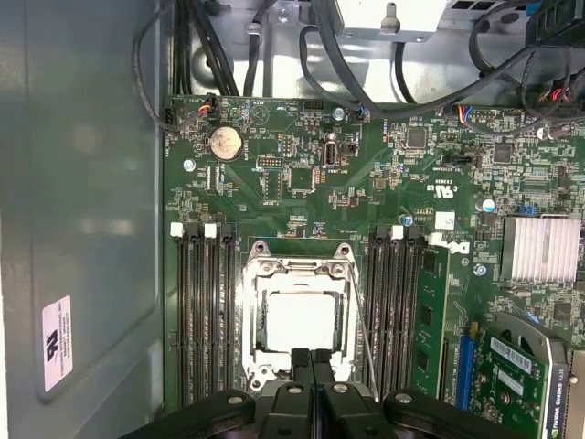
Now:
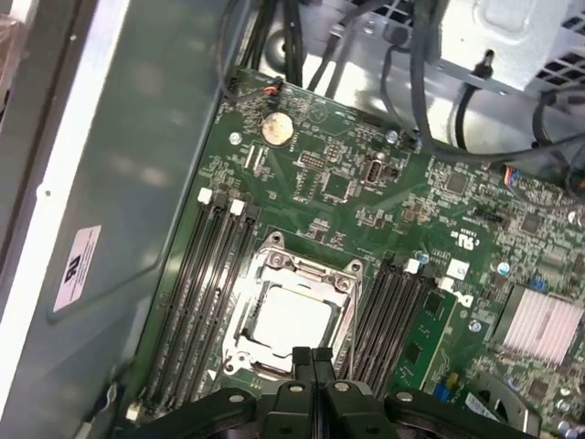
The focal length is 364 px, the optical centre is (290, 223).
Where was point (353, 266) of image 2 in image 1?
[342, 250]
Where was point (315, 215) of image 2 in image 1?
[290, 213]
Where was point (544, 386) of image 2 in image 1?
[567, 306]
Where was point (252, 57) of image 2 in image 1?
[182, 82]
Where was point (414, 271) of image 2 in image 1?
[400, 236]
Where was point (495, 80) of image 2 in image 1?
[406, 31]
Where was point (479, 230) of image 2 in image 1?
[453, 175]
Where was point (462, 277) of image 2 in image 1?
[451, 227]
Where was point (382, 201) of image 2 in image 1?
[350, 179]
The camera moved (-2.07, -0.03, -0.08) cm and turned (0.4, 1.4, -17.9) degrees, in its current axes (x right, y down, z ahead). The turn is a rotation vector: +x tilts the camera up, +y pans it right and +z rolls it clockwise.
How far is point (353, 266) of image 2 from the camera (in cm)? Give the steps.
In image 1: (342, 250)
Lens distortion: small
Without the rotation = (342, 250) rotated by (-0.4, -1.4, 17.9) degrees = (322, 266)
Parallax in x = 322 - 353 = -31 px
Pixels from centre = 322 - 290 = 32 px
Depth = (focal length · move right - pixels from centre · move ahead) / parallax = (364 · (-2.07) - 32 · (-0.08)) / (-31) = (-753.48 - (-2.56)) / (-31) = -750.92 / (-31) = 24.2 cm
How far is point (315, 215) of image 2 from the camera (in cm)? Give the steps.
In image 1: (290, 213)
Lens distortion: small
Without the rotation = (290, 213) rotated by (-0.4, -1.4, 17.9) degrees = (284, 215)
Parallax in x = 284 - 315 = -31 px
Pixels from centre = 284 - 290 = -6 px
Depth = (focal length · move right - pixels from centre · move ahead) / parallax = (364 · (-2.07) - (-6) · (-0.08)) / (-31) = (-753.48 - 0.48) / (-31) = -753.96 / (-31) = 24.3 cm
